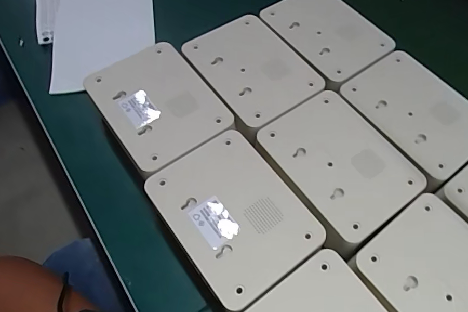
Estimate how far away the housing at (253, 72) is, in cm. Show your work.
Edge pixels: (219, 27), (290, 109)
True size ≈ 11.6 cm
Size in pixels = √((290 − 219)² + (109 − 27)²) = 108 px
Focal length ≈ 350 px
Distance from the camera = focal length × true size ÷ size in pixels = 350 × 11.6 ÷ 108 = 37.6 cm
